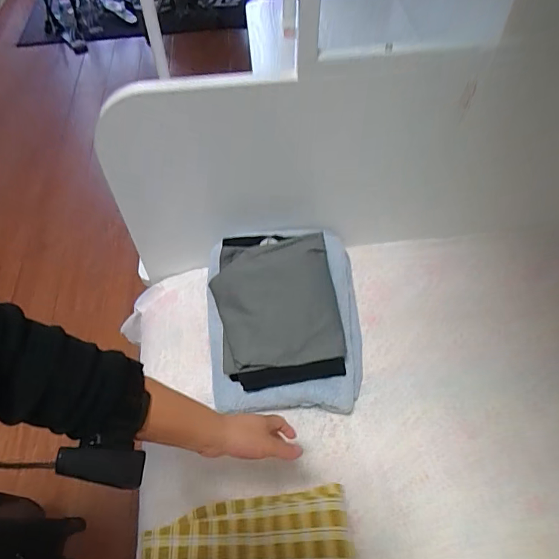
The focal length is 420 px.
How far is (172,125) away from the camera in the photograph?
708 mm

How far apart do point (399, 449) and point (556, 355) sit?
0.338 metres

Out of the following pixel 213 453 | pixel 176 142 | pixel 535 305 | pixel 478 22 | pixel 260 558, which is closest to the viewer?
pixel 213 453

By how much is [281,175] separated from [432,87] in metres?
0.267

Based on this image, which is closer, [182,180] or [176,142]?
[176,142]

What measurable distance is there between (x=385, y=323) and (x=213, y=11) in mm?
2372

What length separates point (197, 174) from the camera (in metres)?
0.801

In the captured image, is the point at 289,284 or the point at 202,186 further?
the point at 202,186

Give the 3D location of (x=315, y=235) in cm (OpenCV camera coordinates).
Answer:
(5.8, -6.8, 74.1)

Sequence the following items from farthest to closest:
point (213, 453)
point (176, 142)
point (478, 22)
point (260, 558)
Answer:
point (478, 22), point (176, 142), point (260, 558), point (213, 453)

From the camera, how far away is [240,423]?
40.5 centimetres

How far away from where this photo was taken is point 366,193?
83.4 centimetres

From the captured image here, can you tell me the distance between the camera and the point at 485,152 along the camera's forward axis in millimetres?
781

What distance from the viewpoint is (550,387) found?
70.3 cm

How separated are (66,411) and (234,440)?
15.5 cm

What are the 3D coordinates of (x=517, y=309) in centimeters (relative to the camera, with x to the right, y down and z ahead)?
(44.8, 6.4, 81.2)

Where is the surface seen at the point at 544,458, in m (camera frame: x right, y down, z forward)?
(0.403, 0.276, 0.622)

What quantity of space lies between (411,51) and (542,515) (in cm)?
66.9

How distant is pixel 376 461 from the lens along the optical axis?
62.8cm

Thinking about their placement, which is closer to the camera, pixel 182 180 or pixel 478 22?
pixel 182 180

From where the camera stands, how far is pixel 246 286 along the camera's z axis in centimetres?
72.2

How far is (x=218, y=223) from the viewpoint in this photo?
869mm

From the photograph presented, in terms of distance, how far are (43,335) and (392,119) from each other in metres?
0.601
